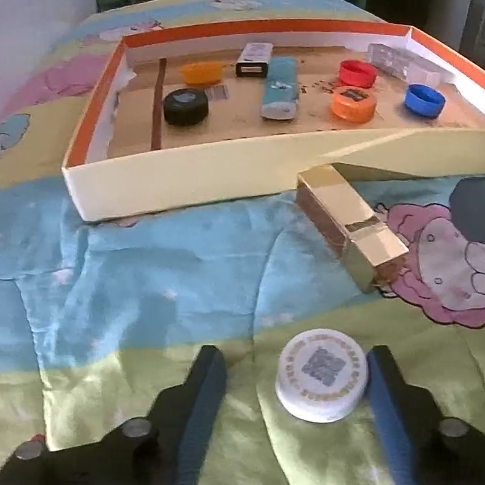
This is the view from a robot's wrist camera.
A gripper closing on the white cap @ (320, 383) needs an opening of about 29 millimetres.
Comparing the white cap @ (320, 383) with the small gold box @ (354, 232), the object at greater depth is the small gold box.
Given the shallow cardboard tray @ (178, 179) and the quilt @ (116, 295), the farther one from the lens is the shallow cardboard tray.
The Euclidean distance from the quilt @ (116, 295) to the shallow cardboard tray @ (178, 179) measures 57 millimetres.
